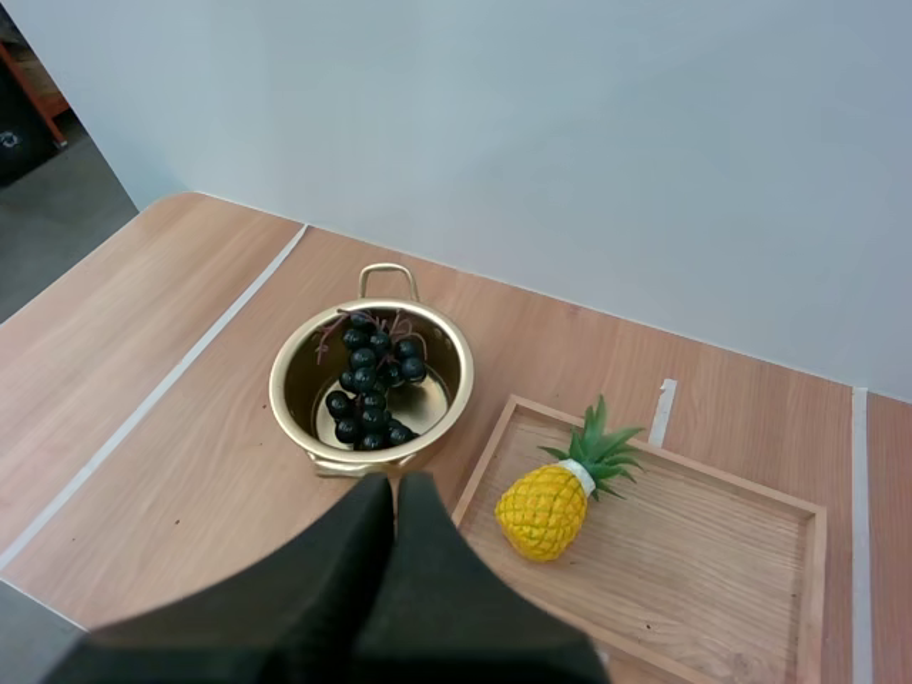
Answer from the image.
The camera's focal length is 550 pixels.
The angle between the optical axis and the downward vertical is 39°.
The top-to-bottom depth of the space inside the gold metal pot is 66 millimeters.
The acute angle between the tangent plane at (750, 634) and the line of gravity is 89°.
